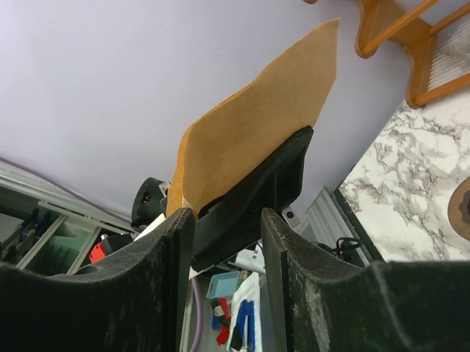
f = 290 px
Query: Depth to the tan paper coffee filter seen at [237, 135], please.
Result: Somewhere near 6.1 inches.
